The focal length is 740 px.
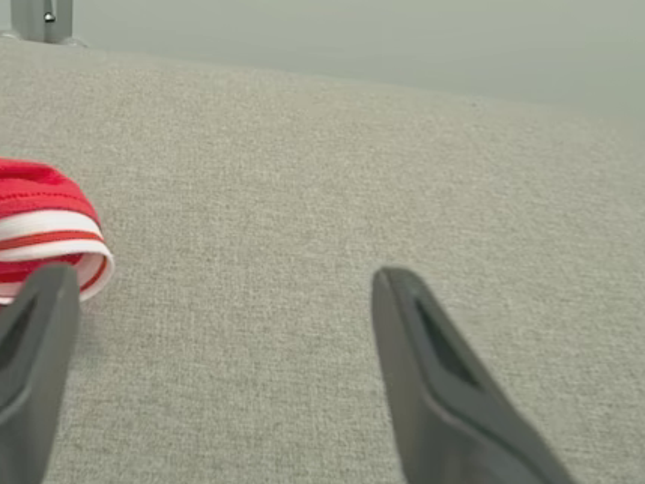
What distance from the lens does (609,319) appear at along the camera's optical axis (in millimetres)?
326

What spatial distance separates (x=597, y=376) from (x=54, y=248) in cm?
20.8

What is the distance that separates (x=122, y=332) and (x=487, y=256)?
169mm

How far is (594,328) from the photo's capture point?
1.045ft

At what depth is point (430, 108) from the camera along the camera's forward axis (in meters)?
0.487

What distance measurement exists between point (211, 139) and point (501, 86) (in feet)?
1.794

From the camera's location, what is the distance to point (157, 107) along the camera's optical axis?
0.403 m

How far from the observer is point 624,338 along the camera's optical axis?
31.7cm

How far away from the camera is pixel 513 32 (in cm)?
82.1

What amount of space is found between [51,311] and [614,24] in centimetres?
84.3

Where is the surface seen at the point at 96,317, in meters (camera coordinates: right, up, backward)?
(-0.082, -0.028, -0.260)

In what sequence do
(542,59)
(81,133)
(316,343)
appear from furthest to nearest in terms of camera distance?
(542,59) > (81,133) > (316,343)

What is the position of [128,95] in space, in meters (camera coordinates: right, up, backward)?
(-0.110, 0.085, -0.411)

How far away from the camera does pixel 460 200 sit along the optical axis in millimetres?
377

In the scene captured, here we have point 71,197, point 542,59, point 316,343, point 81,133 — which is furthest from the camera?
point 542,59

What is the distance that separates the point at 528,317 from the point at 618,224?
108mm

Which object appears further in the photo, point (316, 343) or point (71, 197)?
point (316, 343)

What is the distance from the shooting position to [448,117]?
1.565ft

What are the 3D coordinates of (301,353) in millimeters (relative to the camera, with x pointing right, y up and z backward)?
(-8, -41, -270)

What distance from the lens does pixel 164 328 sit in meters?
0.264

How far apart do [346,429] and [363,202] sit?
5.32 inches

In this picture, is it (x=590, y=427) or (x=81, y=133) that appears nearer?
(x=590, y=427)

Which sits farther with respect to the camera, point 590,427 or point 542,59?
point 542,59
